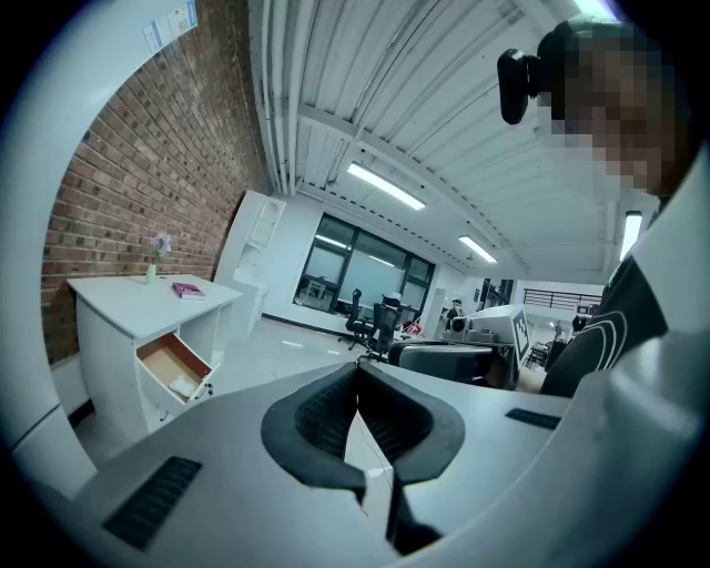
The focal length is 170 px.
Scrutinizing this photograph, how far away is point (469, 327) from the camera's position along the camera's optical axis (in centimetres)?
19.1

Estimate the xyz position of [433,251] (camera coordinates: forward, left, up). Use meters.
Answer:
(4.477, -2.172, 0.878)

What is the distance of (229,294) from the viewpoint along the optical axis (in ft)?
4.270

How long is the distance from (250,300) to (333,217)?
273.9 cm

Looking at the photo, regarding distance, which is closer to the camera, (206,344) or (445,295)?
(206,344)

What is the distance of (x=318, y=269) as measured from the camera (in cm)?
389.0

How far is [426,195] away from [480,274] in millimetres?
3443

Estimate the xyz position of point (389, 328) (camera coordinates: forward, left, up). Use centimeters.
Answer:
(268.5, -54.7, -78.1)

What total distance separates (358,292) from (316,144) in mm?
2868

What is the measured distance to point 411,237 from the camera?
14.063 ft

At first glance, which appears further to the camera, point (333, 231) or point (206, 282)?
point (333, 231)

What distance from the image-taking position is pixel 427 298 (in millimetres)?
4450

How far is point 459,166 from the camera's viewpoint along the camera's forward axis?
5.801 feet

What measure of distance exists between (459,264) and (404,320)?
7.974 ft

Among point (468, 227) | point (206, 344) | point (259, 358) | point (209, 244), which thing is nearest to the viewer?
point (206, 344)

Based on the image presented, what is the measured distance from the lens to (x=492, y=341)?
155mm

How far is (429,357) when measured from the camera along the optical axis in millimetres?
129

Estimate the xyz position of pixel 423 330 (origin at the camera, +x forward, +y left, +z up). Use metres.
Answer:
(4.502, -1.898, -1.381)

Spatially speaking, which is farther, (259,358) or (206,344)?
(259,358)

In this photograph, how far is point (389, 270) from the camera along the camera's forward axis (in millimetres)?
4494

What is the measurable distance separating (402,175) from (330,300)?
3.034 meters

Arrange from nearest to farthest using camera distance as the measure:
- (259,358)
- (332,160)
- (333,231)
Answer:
(259,358)
(332,160)
(333,231)

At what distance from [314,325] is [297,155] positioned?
342.7cm
